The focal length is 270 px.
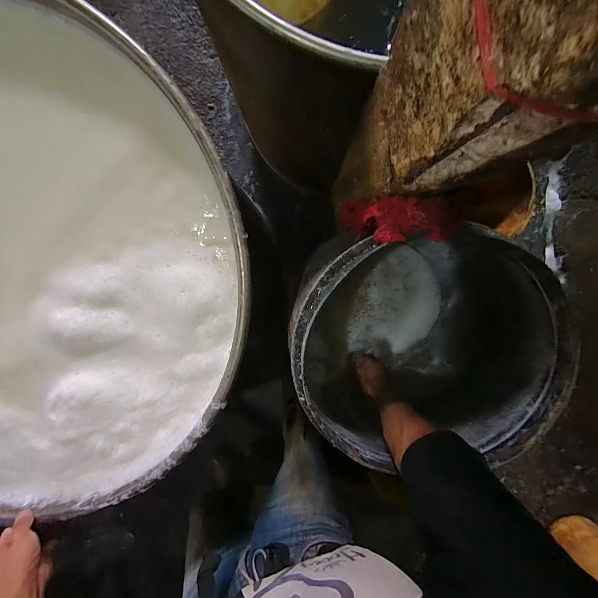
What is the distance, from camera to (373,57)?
338 mm

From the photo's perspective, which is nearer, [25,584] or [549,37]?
[549,37]

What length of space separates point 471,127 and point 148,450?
0.579m

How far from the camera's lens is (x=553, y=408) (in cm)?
43.4

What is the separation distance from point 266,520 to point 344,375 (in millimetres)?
346

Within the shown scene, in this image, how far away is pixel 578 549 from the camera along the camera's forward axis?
1327 mm

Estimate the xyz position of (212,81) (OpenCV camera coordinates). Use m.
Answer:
(-0.347, -0.869, 1.097)

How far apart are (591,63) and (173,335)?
0.473 metres

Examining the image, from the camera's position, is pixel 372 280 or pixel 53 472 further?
pixel 372 280

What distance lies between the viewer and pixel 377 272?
664mm

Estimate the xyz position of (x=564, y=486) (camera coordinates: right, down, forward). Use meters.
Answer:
(1.321, 0.934, 1.364)

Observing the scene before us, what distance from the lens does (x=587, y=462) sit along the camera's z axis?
1311 millimetres

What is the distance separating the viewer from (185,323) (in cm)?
42.5

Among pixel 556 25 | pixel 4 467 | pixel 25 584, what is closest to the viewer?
pixel 556 25

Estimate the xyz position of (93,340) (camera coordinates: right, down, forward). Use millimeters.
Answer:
(-321, 65, 428)

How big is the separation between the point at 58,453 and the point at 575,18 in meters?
0.722

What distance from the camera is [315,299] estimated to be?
0.430 metres

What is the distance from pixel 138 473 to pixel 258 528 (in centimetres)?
25.7

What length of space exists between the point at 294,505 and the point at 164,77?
752 mm

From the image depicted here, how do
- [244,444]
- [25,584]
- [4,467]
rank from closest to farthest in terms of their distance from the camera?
[25,584], [4,467], [244,444]

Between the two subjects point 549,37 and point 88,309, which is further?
point 88,309

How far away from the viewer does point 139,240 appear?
0.416 metres

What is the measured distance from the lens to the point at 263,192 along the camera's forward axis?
3.727 ft
